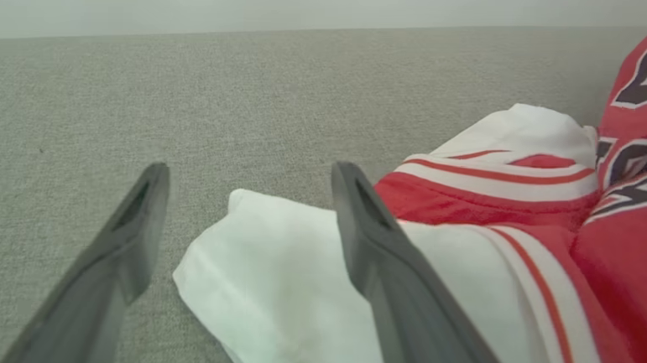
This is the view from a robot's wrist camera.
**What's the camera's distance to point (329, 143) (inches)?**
Around 9.0 inches.

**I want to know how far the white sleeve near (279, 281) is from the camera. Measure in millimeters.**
Around 138 millimeters.

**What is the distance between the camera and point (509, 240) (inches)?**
Around 5.3 inches.

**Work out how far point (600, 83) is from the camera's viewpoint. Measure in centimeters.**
Around 34.1 centimeters.

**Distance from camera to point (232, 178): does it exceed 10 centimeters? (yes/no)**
Yes.

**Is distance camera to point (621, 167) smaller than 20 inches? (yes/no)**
Yes.

